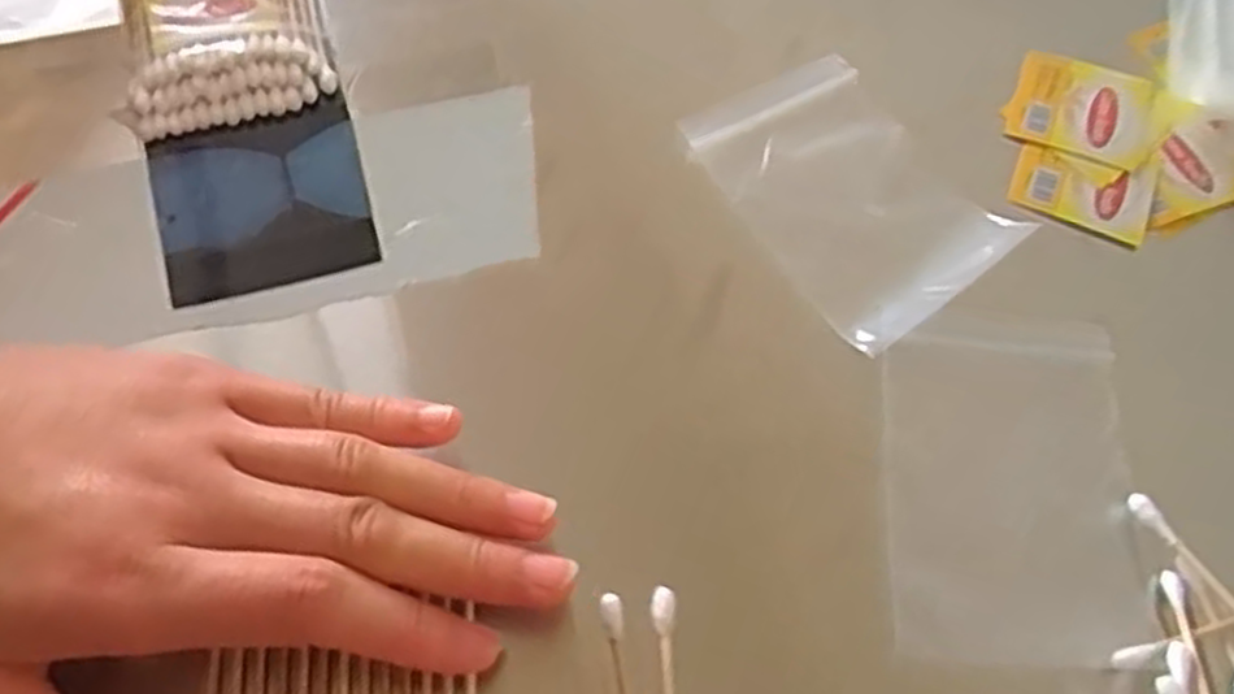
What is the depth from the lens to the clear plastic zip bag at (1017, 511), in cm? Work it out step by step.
Edges: (1017, 318), (1017, 667)
Real size across the line of sight ≈ 9.5 cm
Apparent size = 667 - 318 = 349 px
Focal length ≈ 1010 px
Distance from the camera = focal length × real size / apparent size = 1010 × 9.5 / 349 = 27.5 cm
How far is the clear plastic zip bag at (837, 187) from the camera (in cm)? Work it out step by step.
Edges: (770, 80), (951, 300)
Real size across the line of sight ≈ 9.0 cm
Apparent size = √((951 - 770)² + (300 - 80)²) = 285 px
Distance from the camera = focal length × real size / apparent size = 1010 × 9.0 / 285 = 31.9 cm
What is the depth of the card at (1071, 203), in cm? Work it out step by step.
Edges: (1009, 182), (1151, 208)
Real size across the line of sight ≈ 4.7 cm
Apparent size = √((1151 - 1009)² + (208 - 182)²) = 144 px
Distance from the camera = focal length × real size / apparent size = 1010 × 4.7 / 144 = 33.0 cm
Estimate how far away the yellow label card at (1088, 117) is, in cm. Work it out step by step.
Edges: (1011, 95), (1155, 138)
Real size across the line of sight ≈ 5.1 cm
Apparent size = √((1155 - 1011)² + (138 - 95)²) = 150 px
Distance from the camera = focal length × real size / apparent size = 1010 × 5.1 / 150 = 34.3 cm
